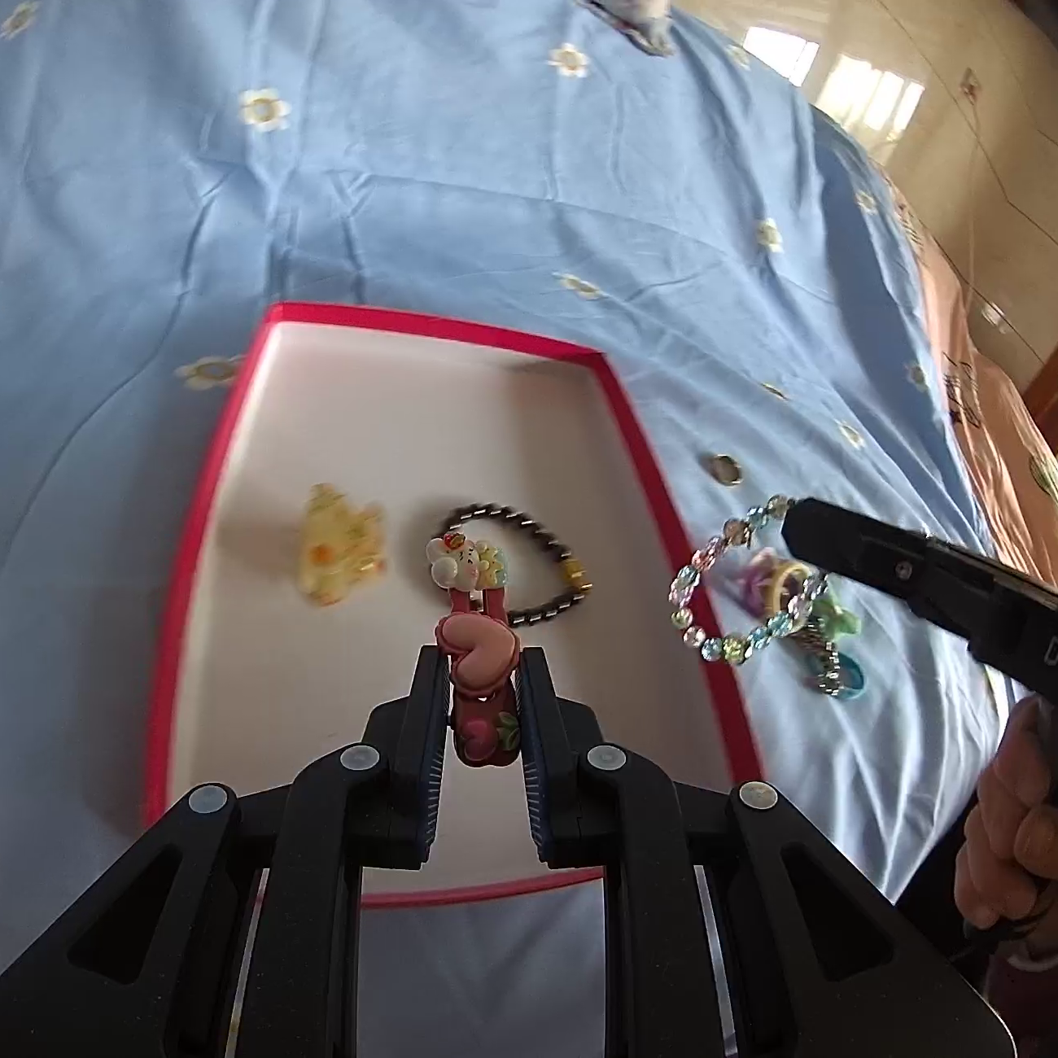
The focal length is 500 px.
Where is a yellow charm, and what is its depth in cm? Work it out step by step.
Location: (339, 544)
Edge pixels: (340, 602), (345, 494)
Span in the image = √((345 - 340)² + (602 - 494)²) = 108 px
Actual span ≈ 4.2 cm
Distance from the camera = focal length · actual span / span in the image = 500 · 4.2 / 108 = 19.4 cm
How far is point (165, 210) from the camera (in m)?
0.285
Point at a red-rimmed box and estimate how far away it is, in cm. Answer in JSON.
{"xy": [666, 519], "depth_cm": 23.9}
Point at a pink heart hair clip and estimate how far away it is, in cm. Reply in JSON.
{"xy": [474, 633], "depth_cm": 11.8}
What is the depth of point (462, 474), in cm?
24.8
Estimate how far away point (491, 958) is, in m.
0.124
